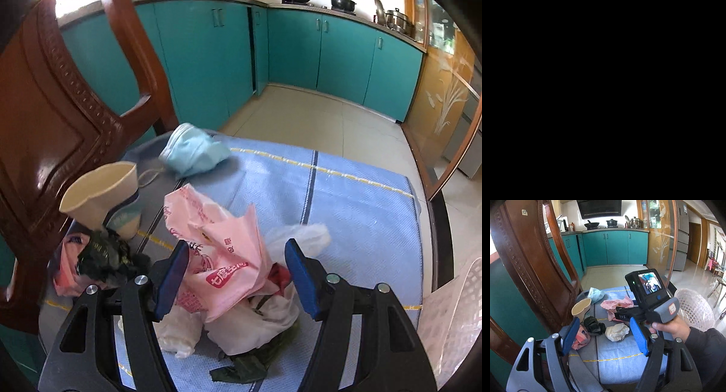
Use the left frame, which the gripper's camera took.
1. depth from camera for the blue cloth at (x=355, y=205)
Around 18.8 cm
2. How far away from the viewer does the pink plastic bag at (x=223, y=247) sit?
Around 10.5 cm
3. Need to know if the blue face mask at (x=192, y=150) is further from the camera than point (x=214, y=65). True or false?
False
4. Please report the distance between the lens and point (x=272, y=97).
Around 128.4 cm
